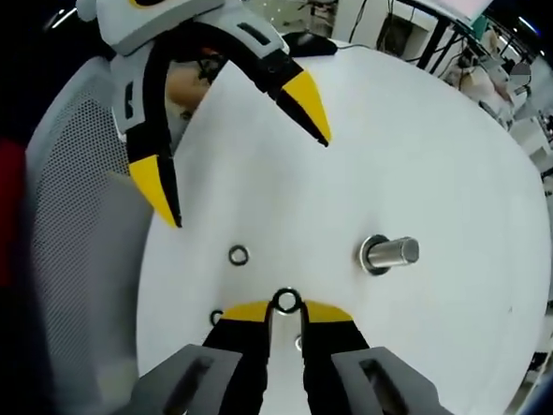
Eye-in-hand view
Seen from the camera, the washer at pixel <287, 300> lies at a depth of 16 cm.
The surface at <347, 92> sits 23 cm from the camera.
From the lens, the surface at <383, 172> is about 19 cm away.
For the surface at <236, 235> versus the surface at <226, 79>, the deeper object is the surface at <226, 79>.
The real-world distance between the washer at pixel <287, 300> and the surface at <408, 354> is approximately 15 cm.
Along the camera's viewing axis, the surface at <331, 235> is 17 cm out.
